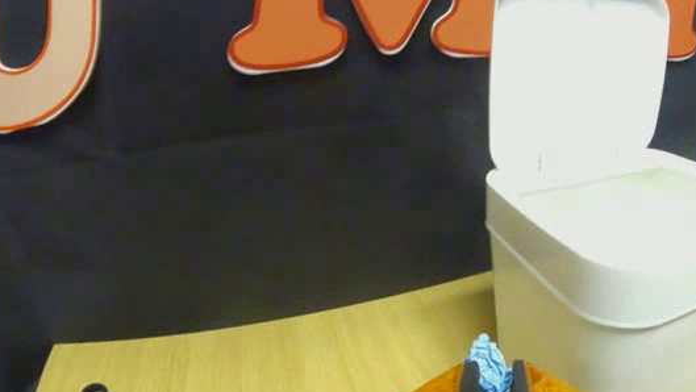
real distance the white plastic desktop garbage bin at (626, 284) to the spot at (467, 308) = 0.422 m
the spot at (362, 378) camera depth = 0.472 m
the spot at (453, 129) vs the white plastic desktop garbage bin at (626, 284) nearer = the white plastic desktop garbage bin at (626, 284)
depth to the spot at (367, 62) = 0.417 m
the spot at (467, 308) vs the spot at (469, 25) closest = the spot at (469, 25)
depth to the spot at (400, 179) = 0.489 m
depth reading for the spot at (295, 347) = 0.536 m
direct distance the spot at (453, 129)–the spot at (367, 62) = 0.136 m
